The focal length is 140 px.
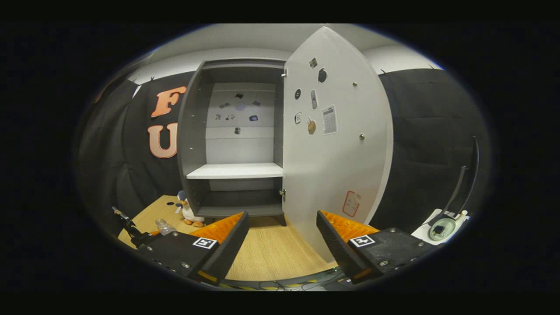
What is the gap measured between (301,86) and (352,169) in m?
0.314

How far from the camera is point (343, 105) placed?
0.191 meters

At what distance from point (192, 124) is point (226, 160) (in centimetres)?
35.3

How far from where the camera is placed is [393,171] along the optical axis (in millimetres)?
785

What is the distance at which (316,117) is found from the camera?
28.3cm

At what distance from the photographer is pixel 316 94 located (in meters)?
0.273

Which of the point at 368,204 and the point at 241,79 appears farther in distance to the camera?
the point at 241,79

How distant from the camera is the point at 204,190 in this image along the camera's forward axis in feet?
2.418

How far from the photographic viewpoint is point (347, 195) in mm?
196

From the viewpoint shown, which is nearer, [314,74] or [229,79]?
[314,74]

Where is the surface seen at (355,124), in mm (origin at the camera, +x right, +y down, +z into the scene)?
(106, -58, 170)

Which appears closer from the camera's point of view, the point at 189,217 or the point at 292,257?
the point at 292,257

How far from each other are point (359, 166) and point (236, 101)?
83.5 cm

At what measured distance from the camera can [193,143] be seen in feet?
1.905

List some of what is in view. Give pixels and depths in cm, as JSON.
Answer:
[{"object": "cabinet", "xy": [236, 144], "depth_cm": 81.6}, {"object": "open door", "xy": [337, 144], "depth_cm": 21.8}]

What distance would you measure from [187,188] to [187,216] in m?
0.256

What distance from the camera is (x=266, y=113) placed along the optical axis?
32.33 inches

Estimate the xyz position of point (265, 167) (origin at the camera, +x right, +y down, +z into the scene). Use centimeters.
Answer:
(-7.6, 3.6, 70.0)
